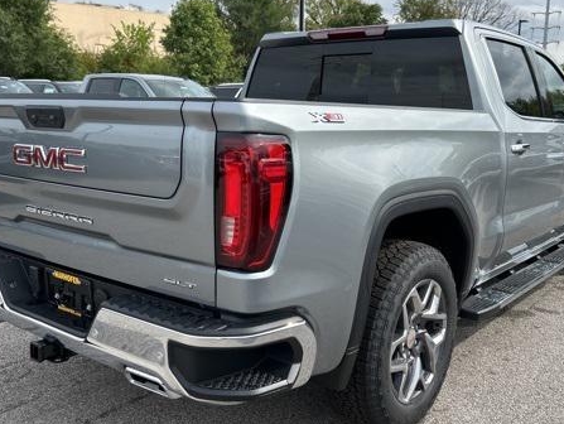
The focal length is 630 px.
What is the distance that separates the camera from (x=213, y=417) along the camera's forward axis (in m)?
3.05

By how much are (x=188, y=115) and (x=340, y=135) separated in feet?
1.86

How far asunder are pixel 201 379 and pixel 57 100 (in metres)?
1.28

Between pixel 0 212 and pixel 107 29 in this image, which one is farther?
pixel 107 29

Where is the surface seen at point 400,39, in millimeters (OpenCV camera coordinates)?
(697, -1012, 3667)

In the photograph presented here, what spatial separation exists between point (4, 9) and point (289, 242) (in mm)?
33327

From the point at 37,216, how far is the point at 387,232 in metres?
1.57

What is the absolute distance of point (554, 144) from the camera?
4.20 m

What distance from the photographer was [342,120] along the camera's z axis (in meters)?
2.35

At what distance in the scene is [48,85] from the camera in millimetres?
18884

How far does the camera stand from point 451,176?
9.73 ft

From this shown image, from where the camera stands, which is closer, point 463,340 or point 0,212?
point 0,212

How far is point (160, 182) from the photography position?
7.26ft

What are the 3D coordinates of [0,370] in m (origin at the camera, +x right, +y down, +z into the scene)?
(-1.56, 0.88, 3.52)

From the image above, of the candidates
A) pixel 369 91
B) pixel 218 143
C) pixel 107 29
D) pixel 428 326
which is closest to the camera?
pixel 218 143

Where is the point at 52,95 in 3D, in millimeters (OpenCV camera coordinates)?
(-1006, -512, 2760)

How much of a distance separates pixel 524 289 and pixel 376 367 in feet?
5.27

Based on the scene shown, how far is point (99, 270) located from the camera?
2514 mm

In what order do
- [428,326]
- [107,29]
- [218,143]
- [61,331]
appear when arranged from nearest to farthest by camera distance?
[218,143] < [61,331] < [428,326] < [107,29]

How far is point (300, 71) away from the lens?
4.04m

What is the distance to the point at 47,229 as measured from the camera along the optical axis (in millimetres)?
2741

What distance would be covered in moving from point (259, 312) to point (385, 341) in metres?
0.73

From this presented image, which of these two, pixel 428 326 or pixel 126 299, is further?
pixel 428 326
